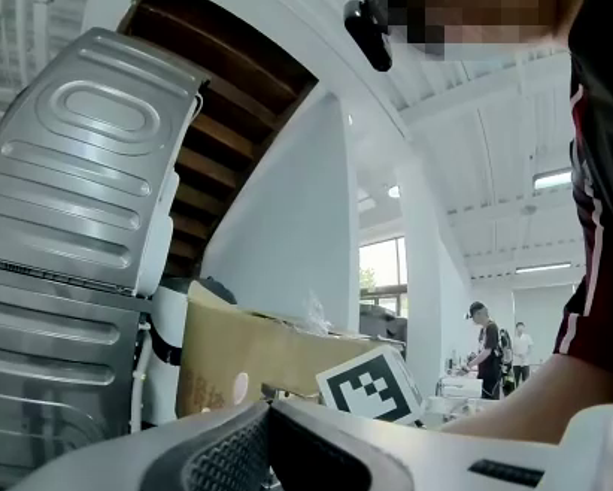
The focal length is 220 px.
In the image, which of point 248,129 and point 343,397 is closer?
point 343,397

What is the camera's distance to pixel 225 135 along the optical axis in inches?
60.56

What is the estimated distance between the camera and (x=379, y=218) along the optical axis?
3.54m

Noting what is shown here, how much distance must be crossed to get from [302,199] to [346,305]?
749mm

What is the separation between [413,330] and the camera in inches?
59.35

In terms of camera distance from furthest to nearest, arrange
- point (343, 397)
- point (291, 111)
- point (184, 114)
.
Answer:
point (291, 111) → point (184, 114) → point (343, 397)

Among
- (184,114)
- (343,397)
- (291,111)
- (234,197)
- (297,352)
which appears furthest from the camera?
(234,197)

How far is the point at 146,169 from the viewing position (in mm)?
504

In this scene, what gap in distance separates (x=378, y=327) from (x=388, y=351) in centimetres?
134.9

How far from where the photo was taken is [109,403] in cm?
29.3

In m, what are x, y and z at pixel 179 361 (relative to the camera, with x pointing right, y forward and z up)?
(-0.627, 0.902, -0.570)

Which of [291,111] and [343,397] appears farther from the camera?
[291,111]

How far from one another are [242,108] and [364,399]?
5.678 ft

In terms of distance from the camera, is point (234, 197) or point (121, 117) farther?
point (234, 197)

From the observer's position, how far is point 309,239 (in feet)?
4.20

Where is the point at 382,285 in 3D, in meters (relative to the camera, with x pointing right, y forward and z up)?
(1.443, 4.194, -0.719)

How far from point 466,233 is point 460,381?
10.516ft

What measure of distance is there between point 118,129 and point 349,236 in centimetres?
98.2

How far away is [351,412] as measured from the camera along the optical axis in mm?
143

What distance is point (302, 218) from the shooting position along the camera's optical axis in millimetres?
1384

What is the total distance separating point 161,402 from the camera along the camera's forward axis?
2.555 ft

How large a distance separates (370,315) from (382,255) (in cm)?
307.6

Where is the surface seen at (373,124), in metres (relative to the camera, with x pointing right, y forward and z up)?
(0.523, 1.697, 0.925)
